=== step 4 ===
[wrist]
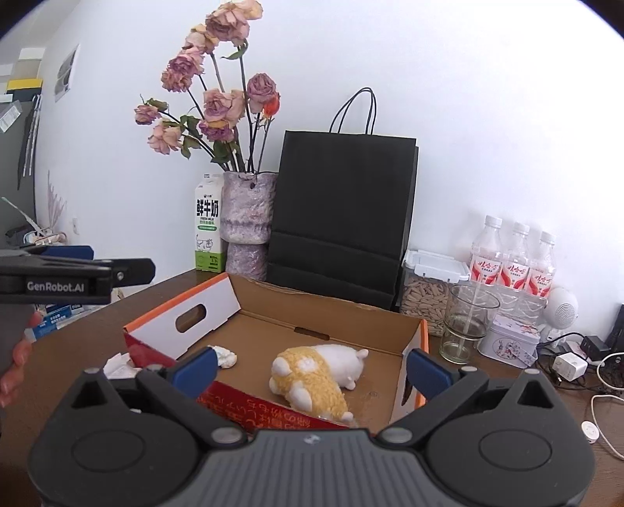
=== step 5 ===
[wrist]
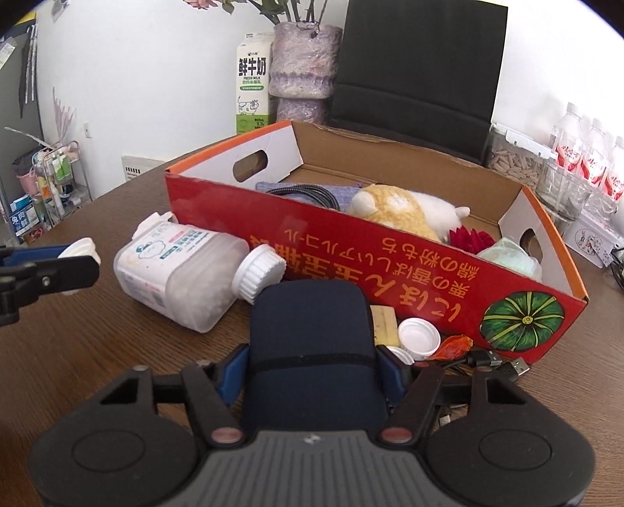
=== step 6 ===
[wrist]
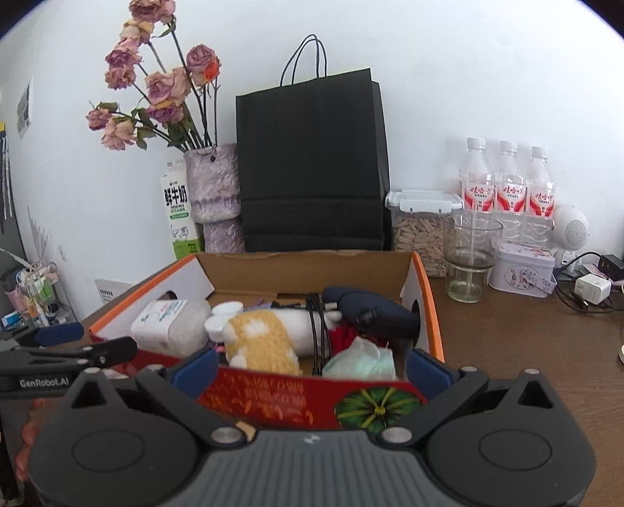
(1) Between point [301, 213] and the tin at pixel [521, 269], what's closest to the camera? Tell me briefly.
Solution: Going with the tin at pixel [521, 269].
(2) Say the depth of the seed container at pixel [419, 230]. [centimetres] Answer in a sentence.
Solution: The depth is 41.8 centimeters.
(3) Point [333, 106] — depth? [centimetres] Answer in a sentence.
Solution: Point [333, 106] sits about 38.3 centimeters away.
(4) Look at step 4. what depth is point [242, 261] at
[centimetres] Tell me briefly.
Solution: 61.9 centimeters, roughly.
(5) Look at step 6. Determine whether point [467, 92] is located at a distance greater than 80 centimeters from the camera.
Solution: no
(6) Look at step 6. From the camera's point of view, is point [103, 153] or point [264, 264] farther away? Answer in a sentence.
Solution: Point [103, 153] is farther.
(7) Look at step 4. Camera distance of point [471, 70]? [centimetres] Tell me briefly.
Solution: About 40.2 centimeters.
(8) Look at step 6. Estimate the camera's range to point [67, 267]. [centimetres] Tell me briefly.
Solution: About 118.8 centimeters from the camera.
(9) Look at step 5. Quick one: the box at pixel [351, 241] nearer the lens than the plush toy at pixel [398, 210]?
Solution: yes
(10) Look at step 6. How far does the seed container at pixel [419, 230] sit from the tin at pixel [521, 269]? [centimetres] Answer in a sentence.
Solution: My estimate is 17.3 centimeters.
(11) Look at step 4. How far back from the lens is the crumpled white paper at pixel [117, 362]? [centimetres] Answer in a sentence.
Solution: It's about 28.6 centimeters away.
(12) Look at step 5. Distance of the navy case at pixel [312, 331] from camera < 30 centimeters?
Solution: yes
